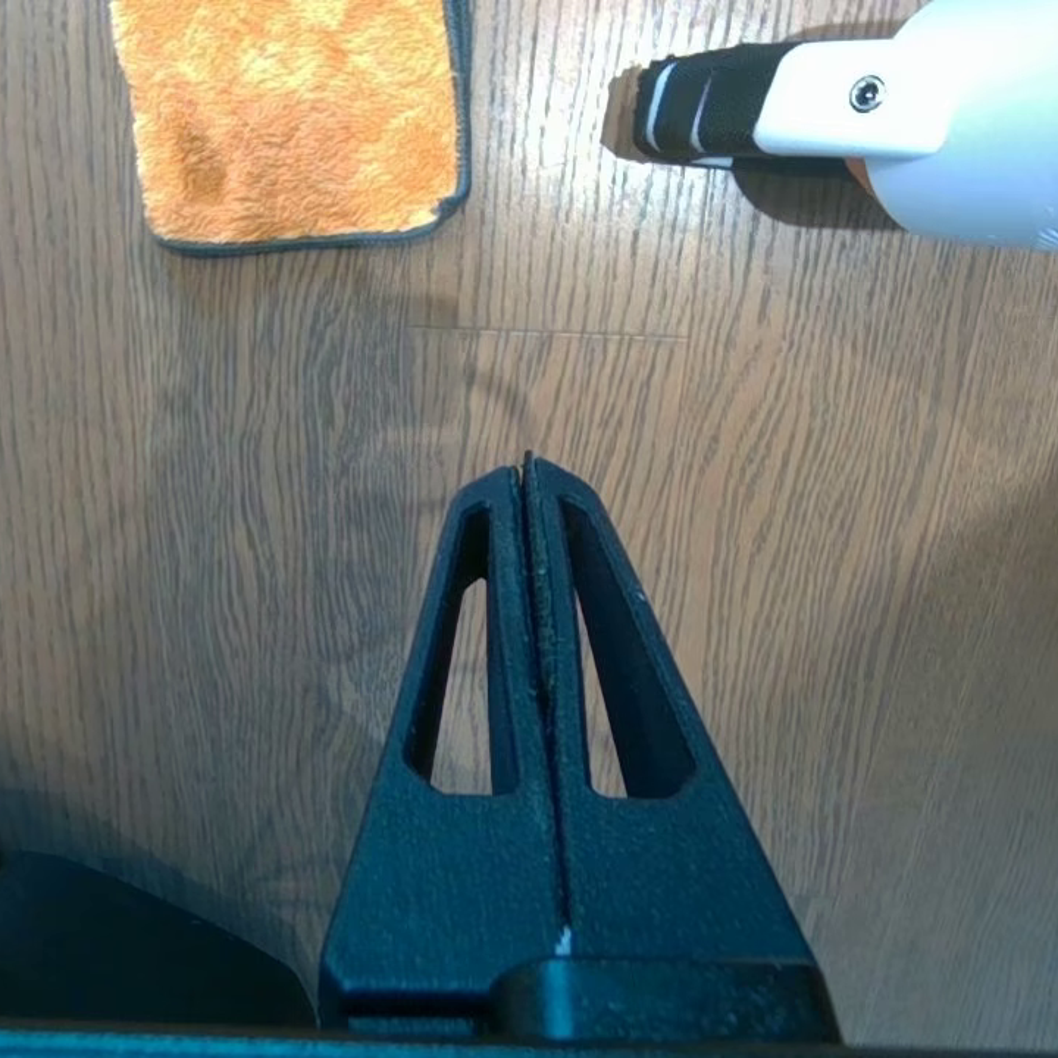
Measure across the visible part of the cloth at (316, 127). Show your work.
True span ≈ 14.1 cm
Edge pixels: (132, 127), (466, 127)
Span in the image = 466 − 132 = 334 px
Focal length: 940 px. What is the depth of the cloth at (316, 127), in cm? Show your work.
Depth = focal length × true span ÷ span in the image = 940 × 14.1 ÷ 334 = 39.7 cm
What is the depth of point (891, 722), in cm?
49.9
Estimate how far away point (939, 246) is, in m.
0.410
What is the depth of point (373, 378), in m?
0.436
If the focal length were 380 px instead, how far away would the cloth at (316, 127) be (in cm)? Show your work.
Depth = focal length × true span ÷ span in the image = 380 × 14.1 ÷ 334 = 16.0 cm
